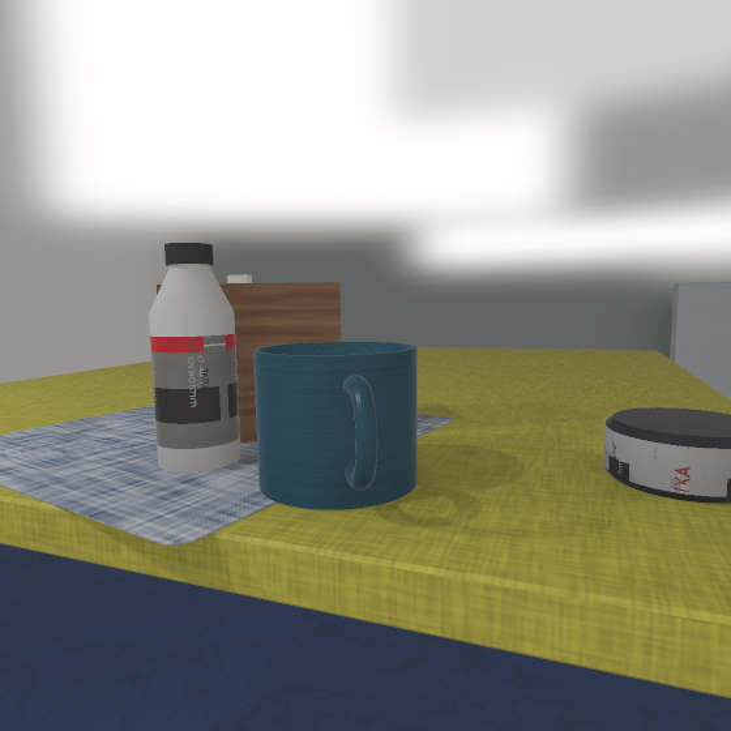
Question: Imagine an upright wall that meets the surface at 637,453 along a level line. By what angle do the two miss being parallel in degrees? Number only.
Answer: 0

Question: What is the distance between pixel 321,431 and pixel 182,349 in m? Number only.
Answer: 0.12

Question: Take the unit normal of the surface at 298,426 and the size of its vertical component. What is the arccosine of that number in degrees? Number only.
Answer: 90

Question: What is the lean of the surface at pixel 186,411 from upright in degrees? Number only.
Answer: 0

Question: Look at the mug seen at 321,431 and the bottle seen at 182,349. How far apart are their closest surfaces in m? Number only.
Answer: 0.03

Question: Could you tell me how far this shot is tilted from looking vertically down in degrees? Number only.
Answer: 83

